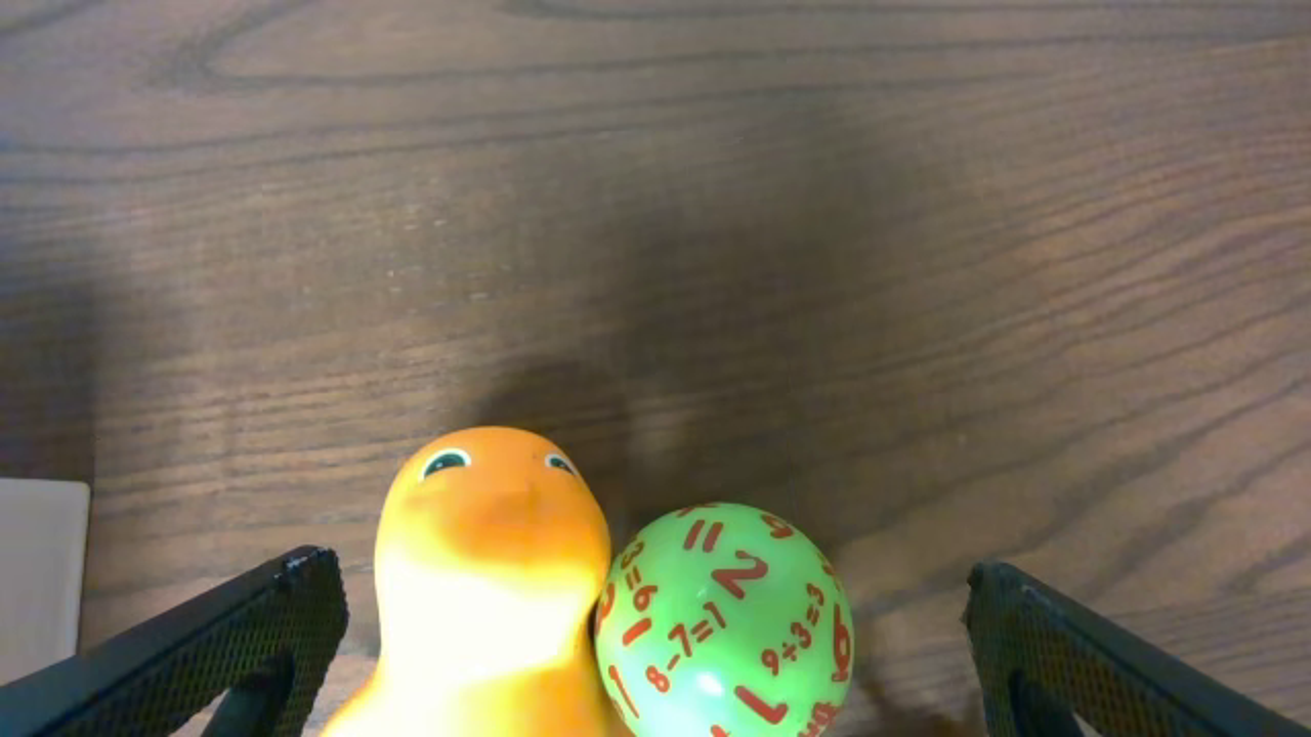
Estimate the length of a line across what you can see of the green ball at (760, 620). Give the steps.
Physical size ≈ 6.2 cm
Edges: (597, 620), (851, 620)
Size in pixels = 851 − 597 = 254 px
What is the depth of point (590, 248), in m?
0.238
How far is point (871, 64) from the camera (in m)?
0.256
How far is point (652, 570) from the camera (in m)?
0.158
